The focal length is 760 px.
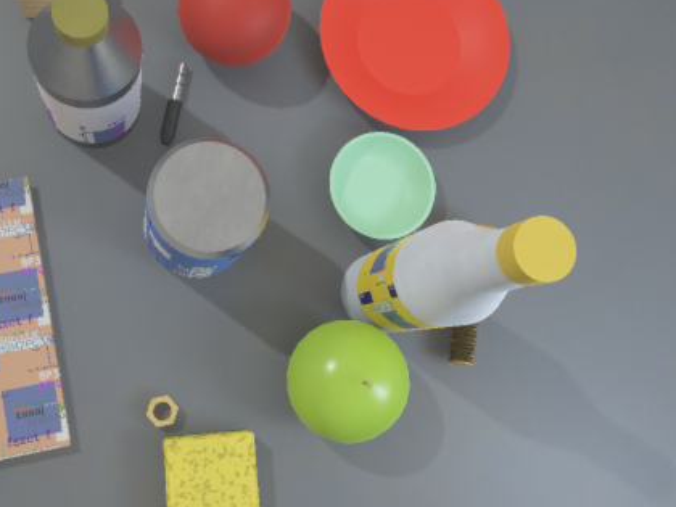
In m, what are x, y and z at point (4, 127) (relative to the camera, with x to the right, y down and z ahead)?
(-0.238, -0.090, 0.517)

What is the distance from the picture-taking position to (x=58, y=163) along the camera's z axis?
52.4 cm

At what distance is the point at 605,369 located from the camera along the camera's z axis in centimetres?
61.4

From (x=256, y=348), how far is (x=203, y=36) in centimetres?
22.2

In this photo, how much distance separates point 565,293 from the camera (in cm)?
61.4

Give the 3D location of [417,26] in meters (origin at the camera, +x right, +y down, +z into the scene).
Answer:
(0.061, -0.179, 0.608)

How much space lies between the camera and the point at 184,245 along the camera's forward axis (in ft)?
1.413

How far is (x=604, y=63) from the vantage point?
65.2 centimetres

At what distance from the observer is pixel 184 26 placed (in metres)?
0.518

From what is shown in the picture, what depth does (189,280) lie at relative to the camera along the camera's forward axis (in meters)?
0.537

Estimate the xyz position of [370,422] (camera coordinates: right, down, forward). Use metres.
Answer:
(0.020, 0.107, 0.489)

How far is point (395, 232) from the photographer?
0.565m

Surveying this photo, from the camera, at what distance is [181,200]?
1.423 ft
